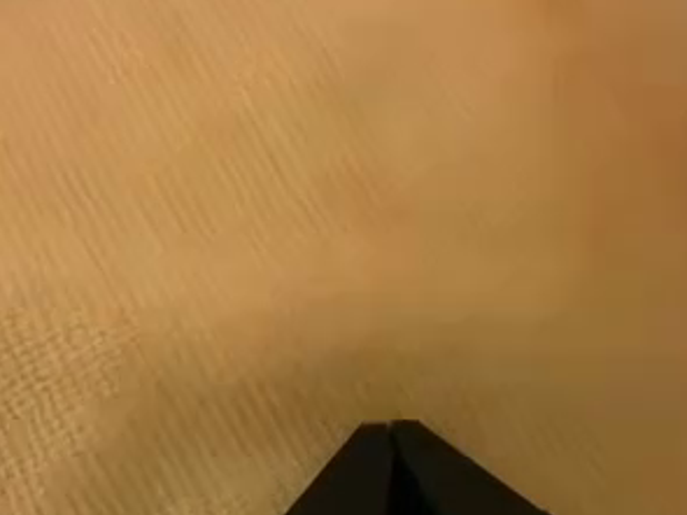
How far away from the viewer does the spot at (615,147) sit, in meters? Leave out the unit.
0.139
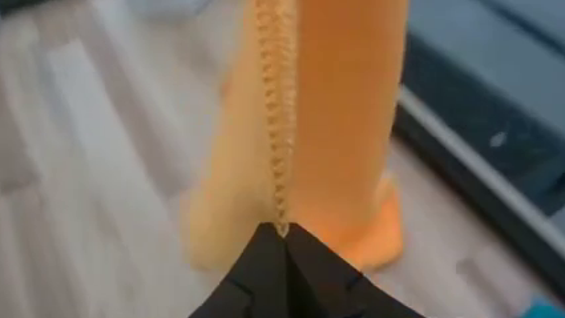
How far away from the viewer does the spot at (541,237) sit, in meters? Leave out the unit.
0.355
